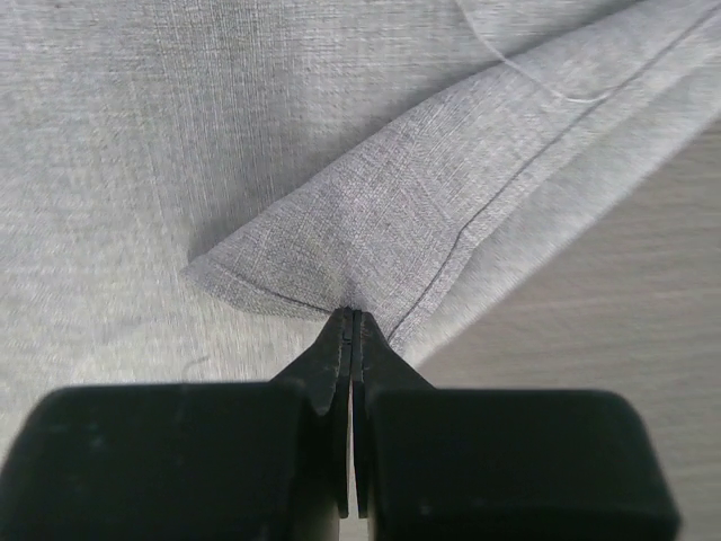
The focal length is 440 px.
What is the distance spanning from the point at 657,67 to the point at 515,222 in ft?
0.218

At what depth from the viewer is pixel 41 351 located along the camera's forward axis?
0.187m

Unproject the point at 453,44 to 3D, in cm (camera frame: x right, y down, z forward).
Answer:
(3.0, -7.4, 14.3)

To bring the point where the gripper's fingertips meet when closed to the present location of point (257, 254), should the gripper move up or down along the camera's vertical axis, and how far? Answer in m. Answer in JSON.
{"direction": "up", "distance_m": 0.024}

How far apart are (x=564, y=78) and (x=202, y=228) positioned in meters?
0.137

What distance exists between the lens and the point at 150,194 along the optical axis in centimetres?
16.0

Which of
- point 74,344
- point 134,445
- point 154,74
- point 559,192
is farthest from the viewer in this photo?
point 74,344

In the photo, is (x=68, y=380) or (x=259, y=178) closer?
(x=259, y=178)

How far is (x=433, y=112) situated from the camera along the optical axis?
144 mm

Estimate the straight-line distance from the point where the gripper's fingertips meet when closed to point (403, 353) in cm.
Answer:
5.1

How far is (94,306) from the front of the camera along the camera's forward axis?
7.04 inches

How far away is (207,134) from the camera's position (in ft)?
0.497

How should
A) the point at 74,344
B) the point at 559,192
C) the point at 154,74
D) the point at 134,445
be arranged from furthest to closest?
the point at 74,344 → the point at 559,192 → the point at 154,74 → the point at 134,445

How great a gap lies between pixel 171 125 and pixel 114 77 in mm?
22

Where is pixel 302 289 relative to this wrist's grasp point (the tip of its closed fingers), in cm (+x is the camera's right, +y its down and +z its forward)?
(-1.9, -1.1, 1.5)

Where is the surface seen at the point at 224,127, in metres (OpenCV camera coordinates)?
(-0.047, -0.049, 0.151)

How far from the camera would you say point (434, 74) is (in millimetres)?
147

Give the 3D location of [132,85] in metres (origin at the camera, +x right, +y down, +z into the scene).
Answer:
(-0.075, -0.061, 0.143)

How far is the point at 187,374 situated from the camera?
7.79 inches

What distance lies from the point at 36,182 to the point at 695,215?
0.824 ft

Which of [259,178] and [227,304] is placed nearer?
[259,178]

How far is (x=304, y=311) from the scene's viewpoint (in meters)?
0.169

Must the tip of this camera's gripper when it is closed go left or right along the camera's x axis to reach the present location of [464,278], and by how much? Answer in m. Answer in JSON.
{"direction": "right", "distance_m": 0.044}

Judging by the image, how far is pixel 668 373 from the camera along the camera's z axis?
0.214m

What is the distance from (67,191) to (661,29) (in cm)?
20.7

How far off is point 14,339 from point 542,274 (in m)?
0.224

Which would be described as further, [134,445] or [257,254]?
[257,254]
